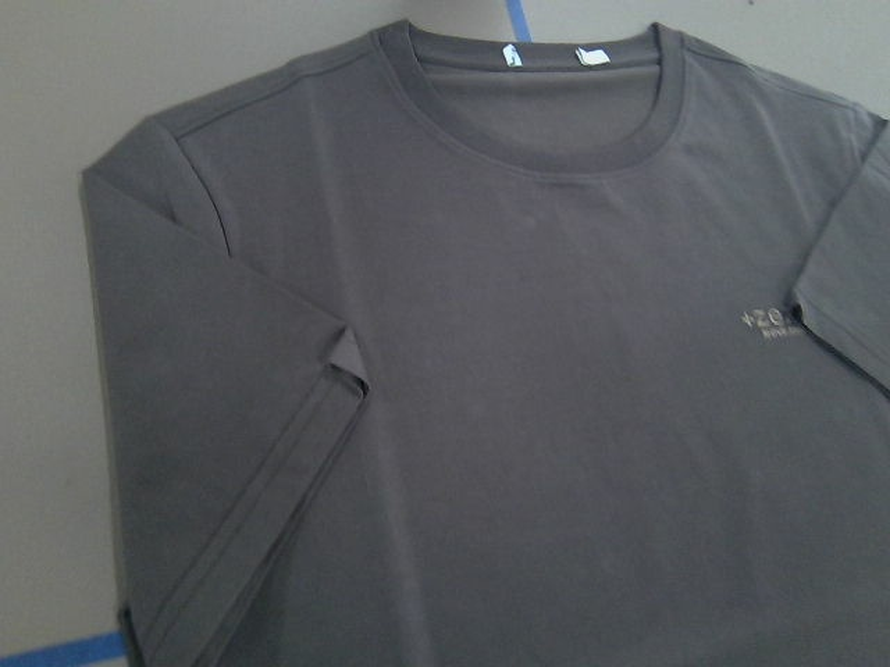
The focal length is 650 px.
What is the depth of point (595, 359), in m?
0.332
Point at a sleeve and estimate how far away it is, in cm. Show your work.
Position in the image: (237, 381)
Edge pixels: (105, 397), (366, 375)
Size in the image = √((366 − 105)² + (397 − 375)²) = 262 px
Real size ≈ 11.2 cm
Depth = focal length × real size / size in the image = 650 × 11.2 / 262 = 27.8 cm
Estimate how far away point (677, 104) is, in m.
0.407
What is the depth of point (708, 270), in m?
0.368
